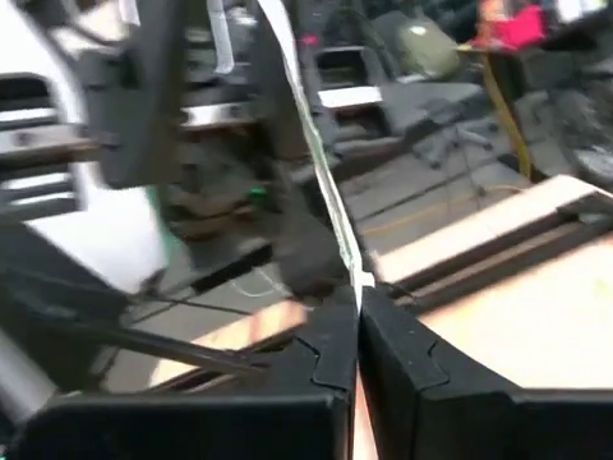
Operator: Can you tell how far the surface at (526, 294) is from the camera?
Robot: Maybe 19.1 inches.
Operator: How far does the surface at (450, 322) sit from the surface at (537, 157)?
Robot: About 92.9 inches apart.
Operator: So how far away from us is the surface at (577, 396) in this picture?
Robot: 1.4 inches, roughly.
Operator: How far from the camera would you say the surface at (537, 157) is?
Robot: The surface at (537, 157) sits about 96.5 inches away.
Operator: nearer the camera? the surface at (450, 322) or the surface at (353, 102)
Robot: the surface at (353, 102)
Operator: Say the depth of the surface at (252, 418).
Robot: 1.4 inches or so.
